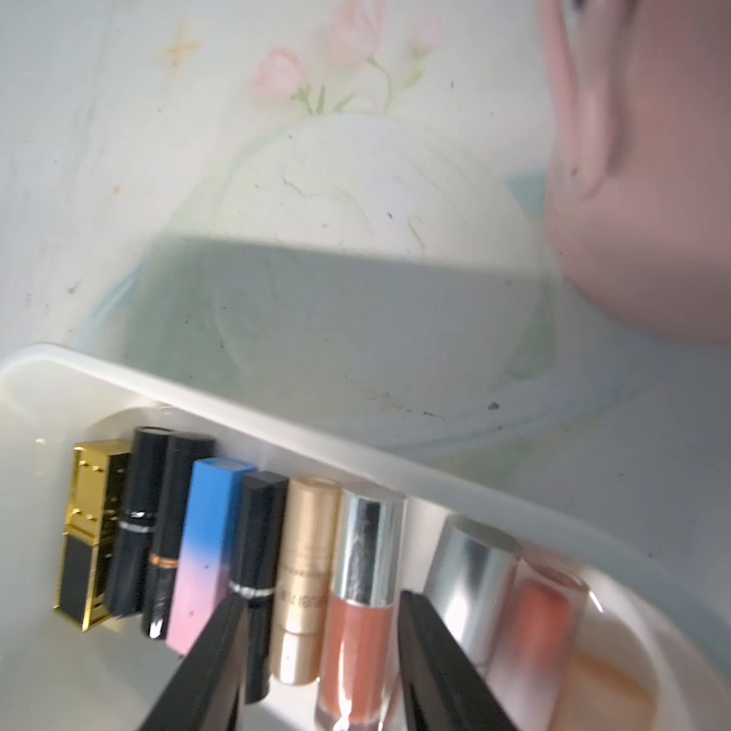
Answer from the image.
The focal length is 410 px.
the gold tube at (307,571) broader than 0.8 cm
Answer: Yep.
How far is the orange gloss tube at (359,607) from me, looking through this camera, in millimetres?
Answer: 135 mm.
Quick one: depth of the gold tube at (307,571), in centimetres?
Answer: 14.4 cm.
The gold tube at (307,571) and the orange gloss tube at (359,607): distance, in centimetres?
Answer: 2.1 cm.
